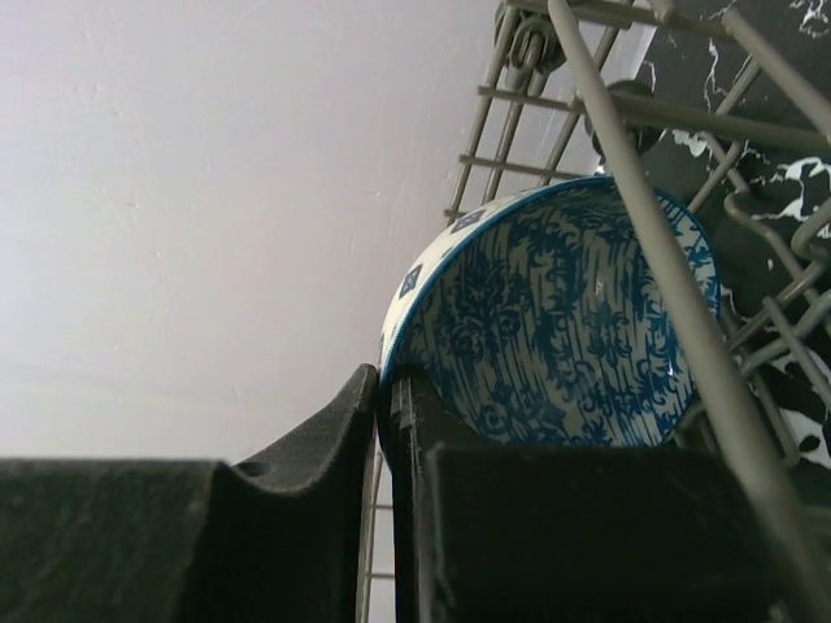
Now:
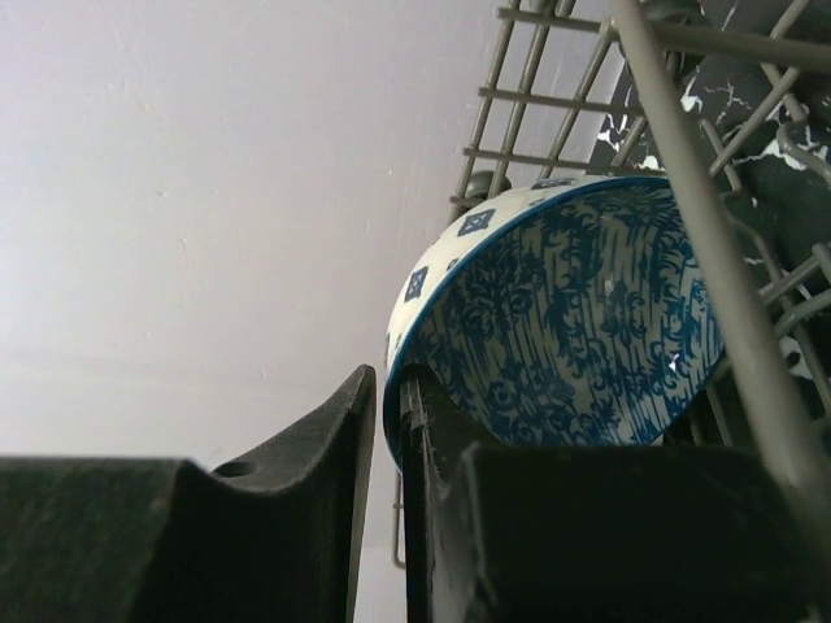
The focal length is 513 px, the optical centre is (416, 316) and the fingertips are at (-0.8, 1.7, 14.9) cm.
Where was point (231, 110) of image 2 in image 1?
[213, 121]
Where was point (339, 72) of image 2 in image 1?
[330, 87]
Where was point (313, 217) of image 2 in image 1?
[296, 235]
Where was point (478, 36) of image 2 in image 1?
[477, 58]
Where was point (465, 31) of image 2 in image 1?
[464, 53]
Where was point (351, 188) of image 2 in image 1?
[336, 208]
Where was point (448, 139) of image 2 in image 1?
[440, 164]
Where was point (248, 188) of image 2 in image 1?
[228, 203]
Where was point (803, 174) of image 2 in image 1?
out of view
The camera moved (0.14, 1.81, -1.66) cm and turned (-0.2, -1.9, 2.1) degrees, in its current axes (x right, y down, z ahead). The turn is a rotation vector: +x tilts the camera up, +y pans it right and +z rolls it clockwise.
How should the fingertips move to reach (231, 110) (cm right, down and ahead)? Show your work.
Same point in image 1: (213, 121)
Lens distortion: small
With the camera's turn undone = (213, 121) rotated by (0.2, 1.9, -2.1) degrees = (225, 129)
Shift in y = 129 - 110 = 19 px
Pixels from centre = 129 - 316 = -187 px
Depth = (focal length × move down - pixels from centre × move ahead) / shift = (513 × 1.81 - (-187) × (-1.66)) / 19 = (928.53 - 310.42) / 19 = 618.11 / 19 = 32.5 cm
Right of the camera ≈ -11.9 cm
Down from the camera ≈ -13.2 cm
From the fingertips = (right, down, depth) - fingertips = (-11.9, -13.2, 32.5) - (-0.8, 1.7, 14.9) = (-11.1, -14.9, 17.6) cm
If I closed now, would that point be between the fingertips? no
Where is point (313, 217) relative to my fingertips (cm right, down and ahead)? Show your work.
Same point in image 1: (296, 235)
Lens distortion: small
With the camera's turn undone = (296, 235) rotated by (0.2, 1.9, -2.1) degrees = (311, 238)
Shift in y = 238 - 217 = 21 px
Pixels from centre = 238 - 316 = -78 px
Depth = (focal length × move down - pixels from centre × move ahead) / shift = (513 × 1.81 - (-78) × (-1.66)) / 21 = (928.53 - 129.48) / 21 = 799.05 / 21 = 38.0 cm
Right of the camera = (x - centre x) × depth / focal length = (313 - 416) × 38.0 / 513 = -7.6 cm
Down from the camera = (y - centre y) × depth / focal length = (217 - 316) × 38.0 / 513 = -7.3 cm
From the fingertips = (right, down, depth) - fingertips = (-7.6, -7.3, 38.0) - (-0.8, 1.7, 14.9) = (-6.8, -9.0, 23.1) cm
If I closed now, would that point be between the fingertips? no
